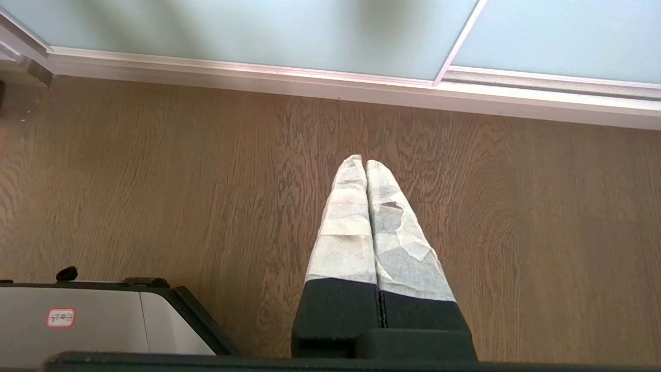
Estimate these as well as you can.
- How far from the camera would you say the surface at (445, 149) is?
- 0.748 m
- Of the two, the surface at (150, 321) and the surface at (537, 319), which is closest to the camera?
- the surface at (150, 321)
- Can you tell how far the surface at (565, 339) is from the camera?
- 0.676 m
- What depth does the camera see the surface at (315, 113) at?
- 0.760 m
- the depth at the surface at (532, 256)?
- 0.706 m
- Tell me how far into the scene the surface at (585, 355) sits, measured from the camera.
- 0.672 m
